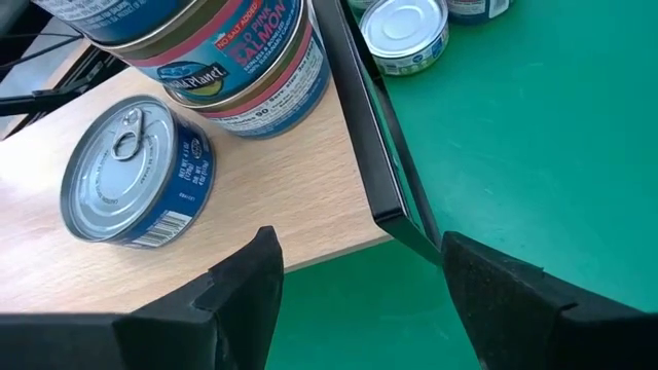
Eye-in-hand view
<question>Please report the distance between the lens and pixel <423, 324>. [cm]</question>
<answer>26.4cm</answer>
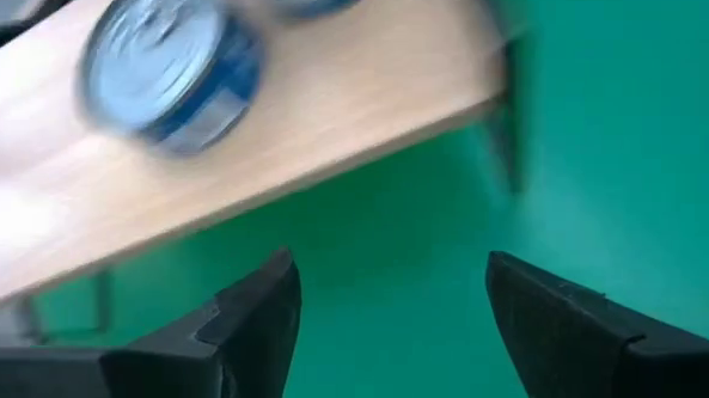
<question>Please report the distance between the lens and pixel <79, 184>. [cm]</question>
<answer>21.9cm</answer>
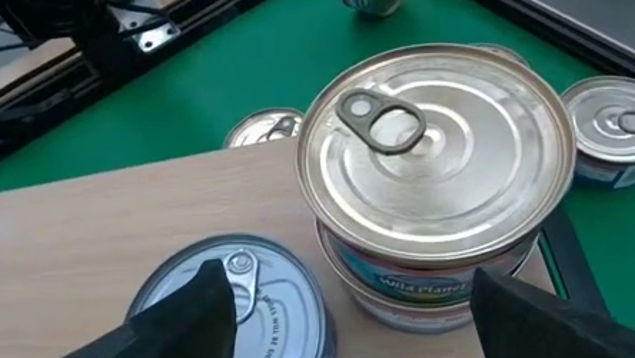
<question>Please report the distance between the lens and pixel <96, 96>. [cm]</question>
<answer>55.0cm</answer>
